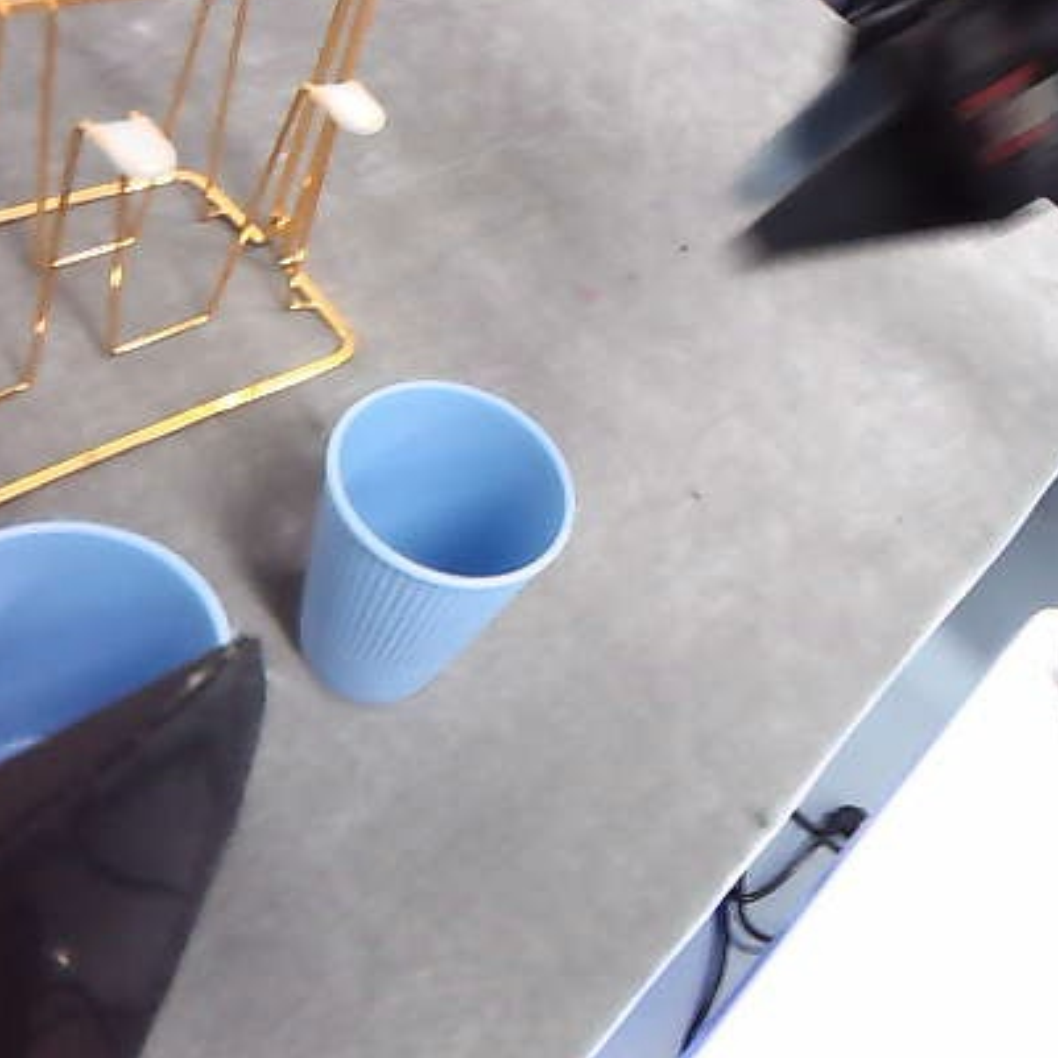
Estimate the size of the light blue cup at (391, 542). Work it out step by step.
Physical span ~ 11.2 cm
Endpoints: (301, 631), (524, 413)
Span in the image = sqrt((524 - 301)**2 + (631 - 413)**2) = 312 px
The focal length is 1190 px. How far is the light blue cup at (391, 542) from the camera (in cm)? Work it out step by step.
Distance = focal length * physical span / span in the image = 1190 * 11.2 / 312 = 42.7 cm
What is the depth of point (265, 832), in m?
0.408
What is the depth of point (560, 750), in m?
0.474
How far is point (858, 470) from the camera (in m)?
0.660
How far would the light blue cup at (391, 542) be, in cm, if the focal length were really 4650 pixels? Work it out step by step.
Distance = focal length * physical span / span in the image = 4650 * 11.2 / 312 = 166.9 cm
